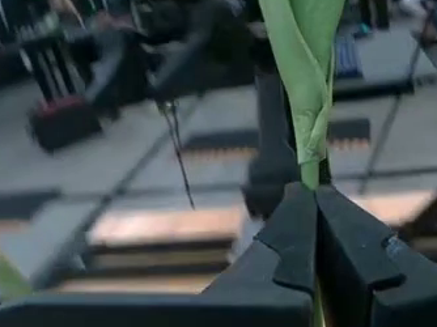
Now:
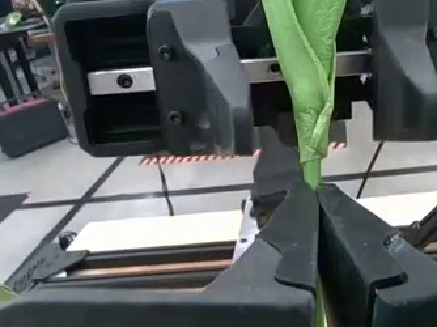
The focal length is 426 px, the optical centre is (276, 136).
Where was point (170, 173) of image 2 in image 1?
[197, 170]
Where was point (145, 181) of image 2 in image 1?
[172, 176]
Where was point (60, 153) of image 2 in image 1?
[94, 150]
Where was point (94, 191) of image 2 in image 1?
[125, 185]
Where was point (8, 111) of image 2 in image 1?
[46, 110]
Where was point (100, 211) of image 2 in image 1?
[127, 204]
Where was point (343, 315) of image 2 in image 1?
on the gripper
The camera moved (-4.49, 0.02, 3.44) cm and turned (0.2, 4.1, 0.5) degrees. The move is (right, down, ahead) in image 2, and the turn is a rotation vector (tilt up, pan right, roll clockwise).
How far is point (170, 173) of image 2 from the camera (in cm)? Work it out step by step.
Same point in image 1: (197, 170)
Lens distortion: small
Without the rotation = (197, 170) rotated by (-0.2, -4.1, -0.5) degrees = (165, 173)
Disparity in x = 165 - 170 = -5 px, too small to triangulate
Estimated depth ~ 289.8 cm
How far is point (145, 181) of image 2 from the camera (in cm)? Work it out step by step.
Same point in image 1: (172, 176)
Lens distortion: small
Without the rotation = (172, 176) rotated by (-0.2, -4.1, -0.5) degrees = (139, 179)
Disparity in x = 139 - 145 = -6 px, too small to triangulate
Estimated depth ~ 284.4 cm
